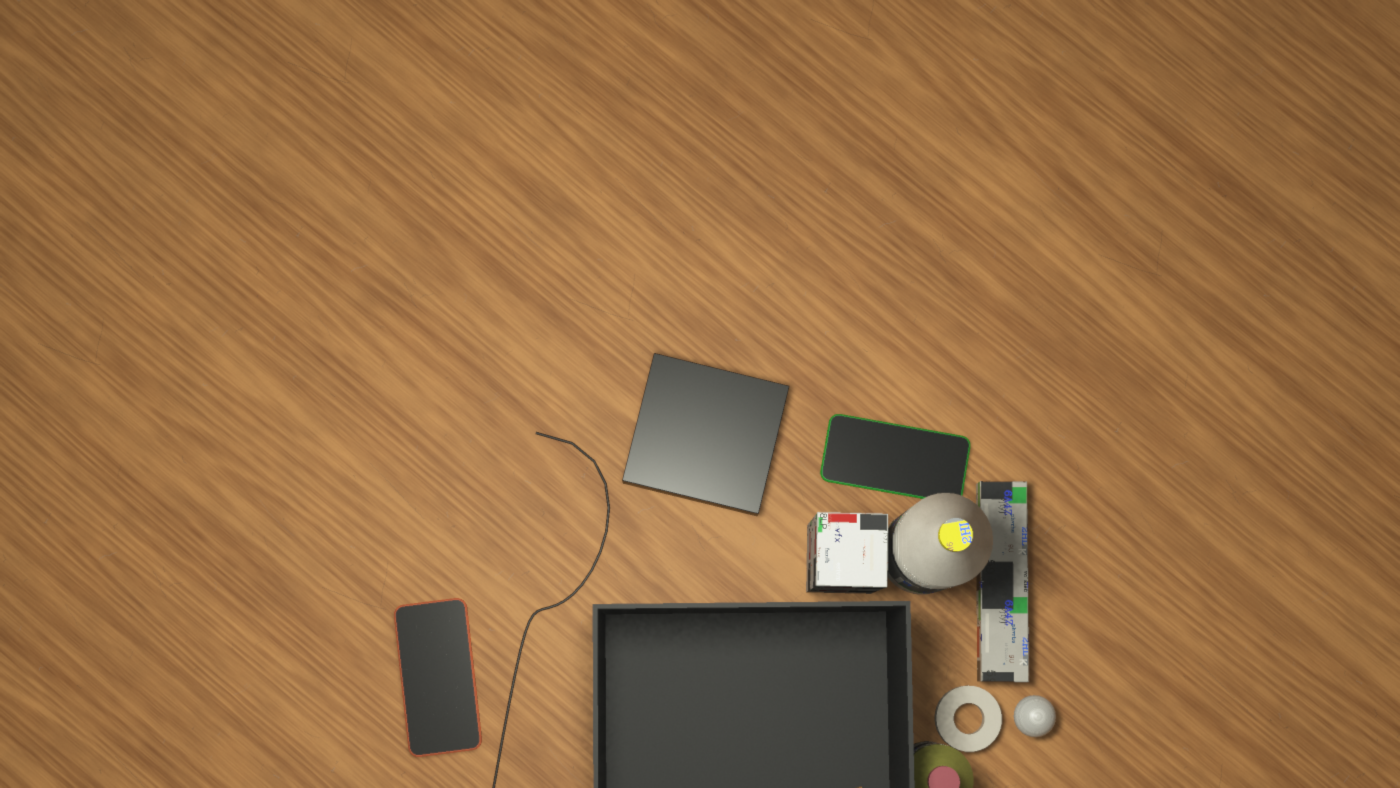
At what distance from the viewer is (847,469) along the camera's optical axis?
2.374 meters

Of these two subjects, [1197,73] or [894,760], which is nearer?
[894,760]

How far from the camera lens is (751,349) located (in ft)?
7.865

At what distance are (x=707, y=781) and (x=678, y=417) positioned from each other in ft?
1.232

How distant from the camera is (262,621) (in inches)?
92.90

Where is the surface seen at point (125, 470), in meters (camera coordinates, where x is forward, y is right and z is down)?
(2.378, -0.601, 0.080)

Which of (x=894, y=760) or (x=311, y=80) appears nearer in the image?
(x=894, y=760)

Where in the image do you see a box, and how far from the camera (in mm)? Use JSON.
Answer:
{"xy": [847, 553], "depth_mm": 2180}

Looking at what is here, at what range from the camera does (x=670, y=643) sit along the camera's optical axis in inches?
92.77

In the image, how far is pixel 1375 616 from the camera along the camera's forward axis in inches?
93.18

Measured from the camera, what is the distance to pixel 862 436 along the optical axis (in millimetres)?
2378

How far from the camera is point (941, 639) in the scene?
236.1 centimetres

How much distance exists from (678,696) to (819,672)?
148 mm

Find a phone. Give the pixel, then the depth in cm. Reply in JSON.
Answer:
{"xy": [437, 677], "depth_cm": 234.6}

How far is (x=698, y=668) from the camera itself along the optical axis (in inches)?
92.65

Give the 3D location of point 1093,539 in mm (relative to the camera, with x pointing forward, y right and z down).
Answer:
(2375, 411, 152)

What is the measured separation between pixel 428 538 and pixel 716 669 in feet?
1.081

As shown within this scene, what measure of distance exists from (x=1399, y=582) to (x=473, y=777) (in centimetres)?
98.3
